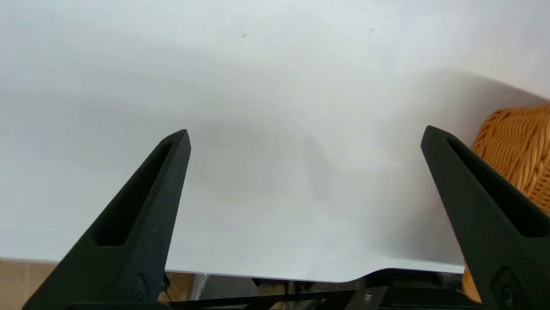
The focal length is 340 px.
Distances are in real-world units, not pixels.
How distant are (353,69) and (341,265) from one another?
0.674ft

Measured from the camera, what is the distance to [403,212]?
35.2cm

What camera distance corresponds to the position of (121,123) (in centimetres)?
26.5

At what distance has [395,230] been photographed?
35.8cm

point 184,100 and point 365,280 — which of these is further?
point 365,280

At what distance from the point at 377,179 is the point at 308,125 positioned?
95 millimetres

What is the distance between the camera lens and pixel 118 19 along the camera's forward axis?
0.788 ft

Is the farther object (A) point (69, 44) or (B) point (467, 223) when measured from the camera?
(A) point (69, 44)

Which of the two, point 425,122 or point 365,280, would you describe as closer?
point 425,122

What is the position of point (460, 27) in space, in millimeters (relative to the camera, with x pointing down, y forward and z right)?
(-115, 294, 168)

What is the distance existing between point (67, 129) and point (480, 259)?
0.913ft

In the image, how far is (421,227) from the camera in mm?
364

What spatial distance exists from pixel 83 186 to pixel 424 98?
31.0 centimetres

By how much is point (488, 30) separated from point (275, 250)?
0.954 feet

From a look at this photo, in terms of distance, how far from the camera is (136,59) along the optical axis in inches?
9.91

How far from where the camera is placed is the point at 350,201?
33.4 centimetres

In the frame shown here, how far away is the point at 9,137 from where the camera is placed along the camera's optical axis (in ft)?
0.830

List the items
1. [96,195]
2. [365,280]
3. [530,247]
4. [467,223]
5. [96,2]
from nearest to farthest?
[530,247] < [467,223] < [96,2] < [96,195] < [365,280]

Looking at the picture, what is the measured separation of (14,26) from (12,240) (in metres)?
0.170

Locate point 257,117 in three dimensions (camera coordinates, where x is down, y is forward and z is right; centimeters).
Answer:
(-3.2, 28.5, -1.4)

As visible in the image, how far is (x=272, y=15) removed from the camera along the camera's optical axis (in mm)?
260

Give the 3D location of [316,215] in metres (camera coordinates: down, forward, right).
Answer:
(0.060, 0.331, 0.041)

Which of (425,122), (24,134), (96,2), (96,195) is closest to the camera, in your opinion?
(96,2)
